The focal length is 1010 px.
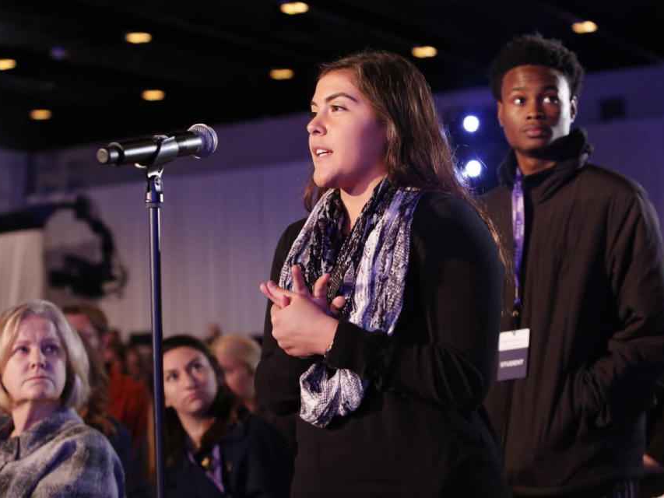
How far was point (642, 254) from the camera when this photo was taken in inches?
95.1

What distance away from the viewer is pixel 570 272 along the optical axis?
96.9 inches

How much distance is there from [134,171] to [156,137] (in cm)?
1025

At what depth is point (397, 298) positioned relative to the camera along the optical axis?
5.48 feet

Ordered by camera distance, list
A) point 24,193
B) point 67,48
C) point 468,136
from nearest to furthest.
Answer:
point 468,136
point 67,48
point 24,193

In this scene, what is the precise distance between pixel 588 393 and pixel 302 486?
930 millimetres

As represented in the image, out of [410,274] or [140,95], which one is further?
[140,95]

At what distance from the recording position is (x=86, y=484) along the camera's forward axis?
2534 mm

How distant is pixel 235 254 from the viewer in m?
10.3

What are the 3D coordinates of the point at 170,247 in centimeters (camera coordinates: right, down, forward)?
(-172, -1, 1079)

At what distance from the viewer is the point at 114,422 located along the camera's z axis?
142 inches

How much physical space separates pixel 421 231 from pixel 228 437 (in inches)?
78.3

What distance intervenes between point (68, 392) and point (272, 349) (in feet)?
3.67

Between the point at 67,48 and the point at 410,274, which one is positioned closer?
the point at 410,274

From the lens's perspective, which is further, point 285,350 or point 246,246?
point 246,246

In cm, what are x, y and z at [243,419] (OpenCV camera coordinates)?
(-31, 60, 359)

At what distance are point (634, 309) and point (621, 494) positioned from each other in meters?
0.44

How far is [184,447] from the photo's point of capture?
11.8 ft

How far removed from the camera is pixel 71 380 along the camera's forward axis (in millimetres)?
2793

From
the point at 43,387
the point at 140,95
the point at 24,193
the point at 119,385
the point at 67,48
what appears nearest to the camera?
the point at 43,387

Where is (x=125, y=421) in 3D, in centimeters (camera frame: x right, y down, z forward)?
(-106, 88, 517)

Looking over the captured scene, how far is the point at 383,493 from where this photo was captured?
5.37ft

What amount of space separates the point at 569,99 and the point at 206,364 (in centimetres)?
170
